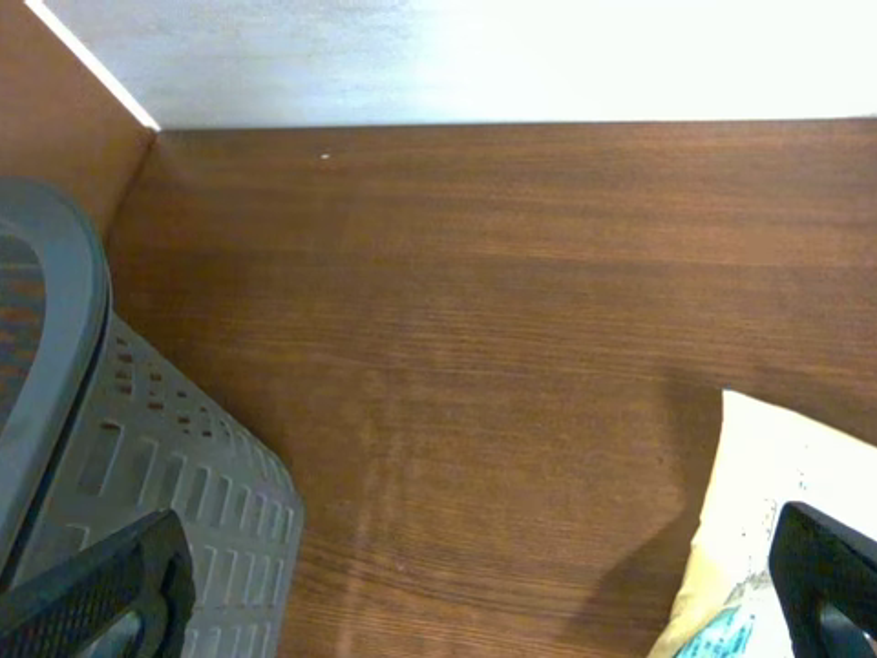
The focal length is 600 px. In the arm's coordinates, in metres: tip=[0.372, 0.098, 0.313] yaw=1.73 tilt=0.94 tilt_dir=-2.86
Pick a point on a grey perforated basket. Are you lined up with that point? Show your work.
Grey perforated basket: pixel (24, 421)
Spot straight below the gripper: (567, 609)
Offset right in the image ≈ -0.143 m
Offset up in the image ≈ 0.040 m
Image right, in the arm's axes = (cos(yaw), sin(yaw)) = (cos(1.73), sin(1.73)) = (-0.159, 0.987)
Image up, in the arm's axes = (-sin(yaw), cos(yaw)) = (-0.987, -0.159)
Move = offset right × image right + offset up × image up = -0.143 × (-0.159, 0.987) + 0.040 × (-0.987, -0.159) = (-0.017, -0.148) m
New position = tip + move = (0.372, 0.098) + (-0.017, -0.148) = (0.355, -0.050) m
Length of the move = √((-0.017)² + (-0.148)²) = 0.149 m
Lined up (within 0.02 m)? 0.149 ≥ 0.02, so no
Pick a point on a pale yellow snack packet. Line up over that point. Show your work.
Pale yellow snack packet: pixel (824, 468)
Spot straight below the gripper: (567, 609)
Offset right in the image ≈ 0.156 m
Offset up in the image ≈ 0.073 m
Image right, in the arm's axes = (cos(yaw), sin(yaw)) = (cos(1.73), sin(1.73)) = (-0.159, 0.987)
Image up, in the arm's axes = (-sin(yaw), cos(yaw)) = (-0.987, -0.159)
Move = offset right × image right + offset up × image up = 0.156 × (-0.159, 0.987) + 0.073 × (-0.987, -0.159) = (-0.097, 0.142) m
New position = tip + move = (0.372, 0.098) + (-0.097, 0.142) = (0.275, 0.240) m
Length of the move = √((-0.097)² + 0.142²) = 0.172 m
Already lined up (within 0.02 m)? 0.172 ≥ 0.02, so no
